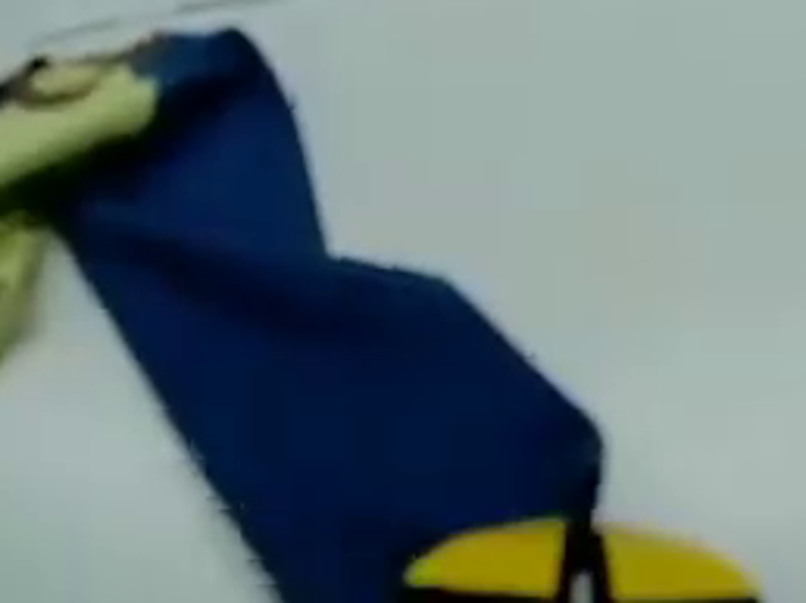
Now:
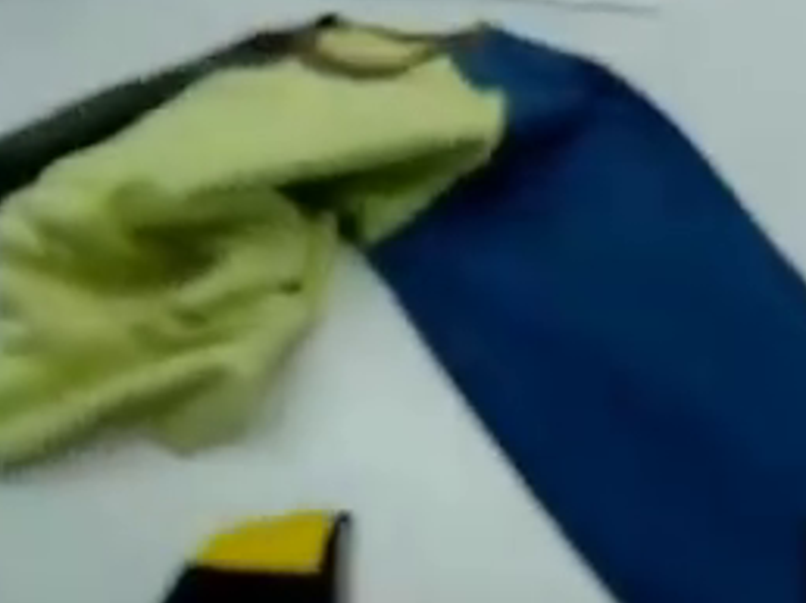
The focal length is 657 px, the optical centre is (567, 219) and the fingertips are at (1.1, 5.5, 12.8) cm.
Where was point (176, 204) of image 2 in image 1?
out of view
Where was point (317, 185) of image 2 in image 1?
[20, 195]
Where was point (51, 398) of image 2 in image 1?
out of view
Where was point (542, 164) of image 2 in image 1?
[196, 133]
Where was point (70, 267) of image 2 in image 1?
out of view
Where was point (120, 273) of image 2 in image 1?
out of view
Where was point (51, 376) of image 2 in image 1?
out of view
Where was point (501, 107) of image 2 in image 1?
[153, 94]
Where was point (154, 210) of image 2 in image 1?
out of view
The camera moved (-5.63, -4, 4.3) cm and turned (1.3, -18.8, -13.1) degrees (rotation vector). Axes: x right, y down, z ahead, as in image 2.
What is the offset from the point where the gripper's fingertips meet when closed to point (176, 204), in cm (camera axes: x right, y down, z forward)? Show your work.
In image 1: out of view, so can't triangulate
Estimated depth ≈ 22.0 cm
Right of the camera ≈ -15.0 cm
Down from the camera ≈ -0.6 cm
From the fingertips = (right, down, depth) - fingertips = (-15.0, -0.6, 22.0) - (1.1, 5.5, 12.8) = (-16.1, -6.1, 9.2) cm
Would closing now pinch that exact spot? no
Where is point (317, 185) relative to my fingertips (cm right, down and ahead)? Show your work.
In image 1: (20, 195)
Lens distortion: too large to triangulate
Estimated depth ≈ 26.5 cm
Right of the camera ≈ -10.7 cm
Down from the camera ≈ -1.4 cm
From the fingertips = (right, down, depth) - fingertips = (-10.7, -1.4, 26.5) - (1.1, 5.5, 12.8) = (-11.8, -6.9, 13.7) cm
Would closing now pinch that exact spot? no
